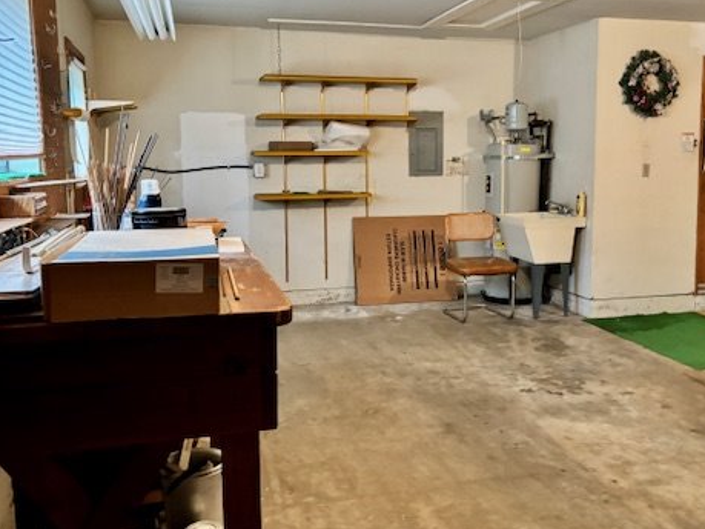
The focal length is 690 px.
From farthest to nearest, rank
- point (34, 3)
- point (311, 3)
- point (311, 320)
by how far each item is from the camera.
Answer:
point (311, 320) → point (311, 3) → point (34, 3)

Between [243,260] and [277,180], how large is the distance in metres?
4.00

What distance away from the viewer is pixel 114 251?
1416mm

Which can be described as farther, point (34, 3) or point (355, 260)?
point (355, 260)

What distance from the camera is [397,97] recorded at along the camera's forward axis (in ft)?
19.9

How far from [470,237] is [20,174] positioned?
3.76 metres

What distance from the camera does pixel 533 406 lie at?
365 cm

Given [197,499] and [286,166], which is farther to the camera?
[286,166]

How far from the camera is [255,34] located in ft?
18.8

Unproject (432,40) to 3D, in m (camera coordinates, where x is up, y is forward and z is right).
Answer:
(1.99, 6.06, 0.71)

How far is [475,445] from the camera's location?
319 cm

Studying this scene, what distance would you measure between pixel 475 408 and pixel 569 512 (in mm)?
1101

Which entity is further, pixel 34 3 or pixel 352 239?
pixel 352 239

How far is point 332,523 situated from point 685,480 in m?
1.46

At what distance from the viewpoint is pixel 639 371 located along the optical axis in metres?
4.17

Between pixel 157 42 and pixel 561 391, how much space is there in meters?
4.06

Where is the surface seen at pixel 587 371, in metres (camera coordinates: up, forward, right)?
(-0.66, 4.20, 1.45)

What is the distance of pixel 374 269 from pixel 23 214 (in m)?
4.00

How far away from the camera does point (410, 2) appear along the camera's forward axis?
15.5ft

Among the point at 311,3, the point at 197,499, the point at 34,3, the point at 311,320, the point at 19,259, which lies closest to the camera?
the point at 19,259

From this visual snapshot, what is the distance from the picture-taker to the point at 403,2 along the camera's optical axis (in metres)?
4.73

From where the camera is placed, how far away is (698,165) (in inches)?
215

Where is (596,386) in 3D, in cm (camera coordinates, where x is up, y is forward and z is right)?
(-71, 393, 141)
